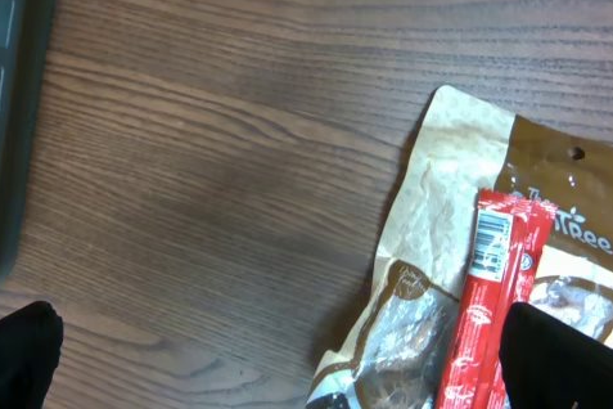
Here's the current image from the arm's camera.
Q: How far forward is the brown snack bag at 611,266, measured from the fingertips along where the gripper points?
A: Around 9.5 centimeters to go.
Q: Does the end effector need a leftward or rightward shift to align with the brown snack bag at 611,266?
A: The answer is right.
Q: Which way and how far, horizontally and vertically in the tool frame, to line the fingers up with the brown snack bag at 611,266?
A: Move 16.8 centimeters to the right and 5.7 centimeters down.
